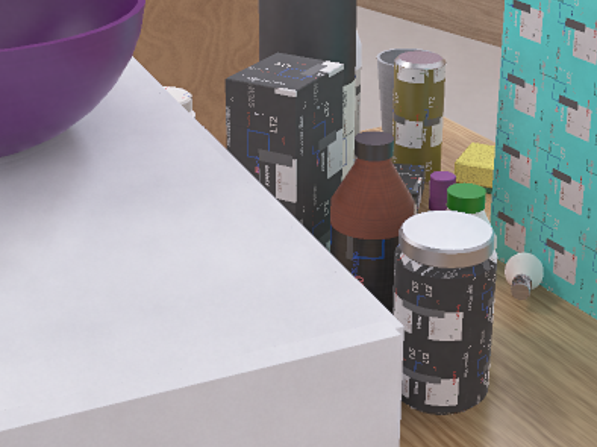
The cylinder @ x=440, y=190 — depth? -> 117.0 cm
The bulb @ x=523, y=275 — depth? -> 101.0 cm
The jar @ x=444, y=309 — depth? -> 82.5 cm
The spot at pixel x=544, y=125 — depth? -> 99.0 cm
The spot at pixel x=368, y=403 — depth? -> 35.3 cm
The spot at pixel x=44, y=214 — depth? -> 42.5 cm
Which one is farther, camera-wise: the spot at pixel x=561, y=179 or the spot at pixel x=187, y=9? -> the spot at pixel x=187, y=9
